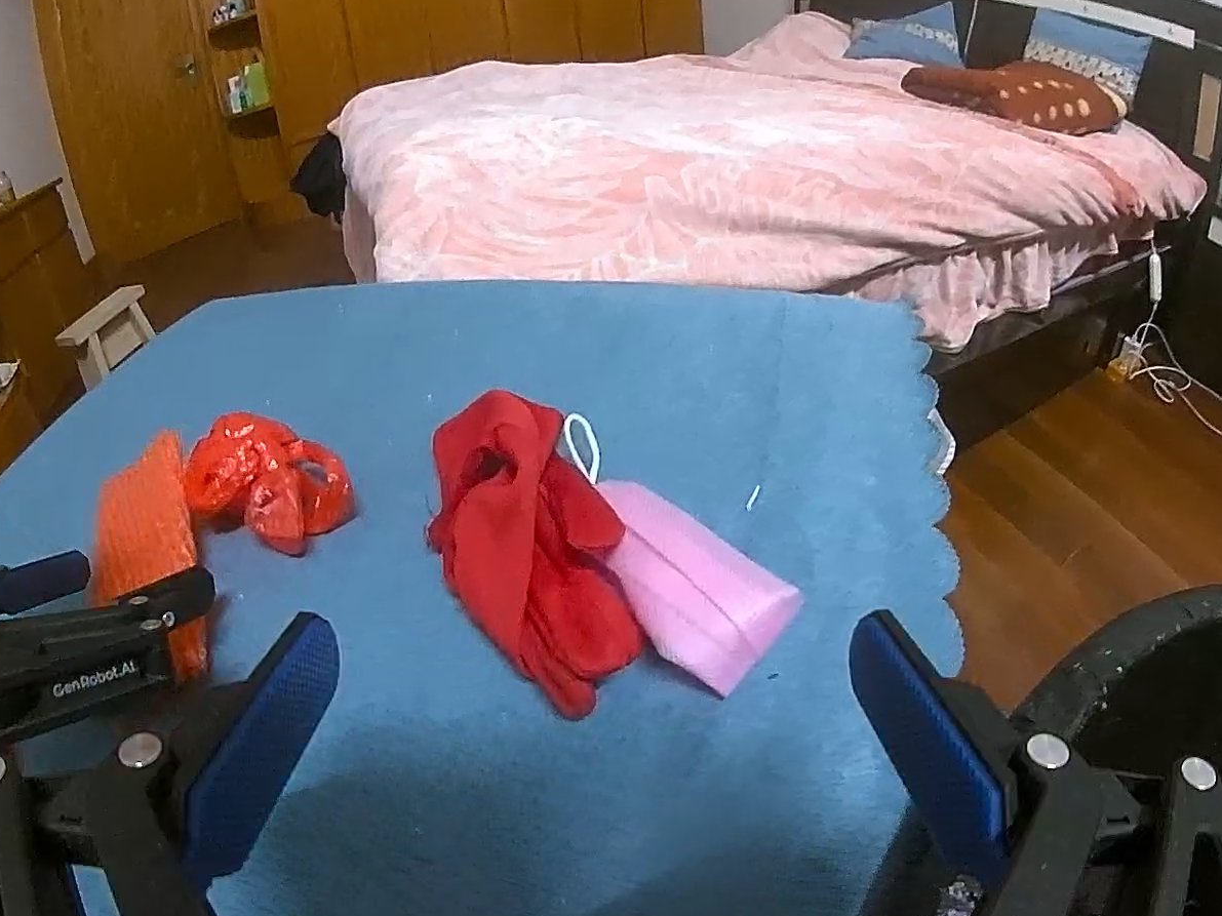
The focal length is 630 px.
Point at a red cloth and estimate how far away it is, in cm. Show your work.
Position in the image: (520, 531)
Endpoints: (458, 598), (613, 510)
Size in the image = √((613 − 458)² + (598 − 510)²) = 178 px
Real size ≈ 6.0 cm
Distance from the camera = focal length × real size / size in the image = 630 × 6.0 / 178 = 21.2 cm
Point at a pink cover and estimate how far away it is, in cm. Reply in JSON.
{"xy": [708, 609], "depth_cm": 18.1}
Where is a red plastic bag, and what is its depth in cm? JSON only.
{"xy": [252, 466], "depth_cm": 24.1}
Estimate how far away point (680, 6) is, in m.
2.808
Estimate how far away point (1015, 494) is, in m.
0.884
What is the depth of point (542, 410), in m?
0.252
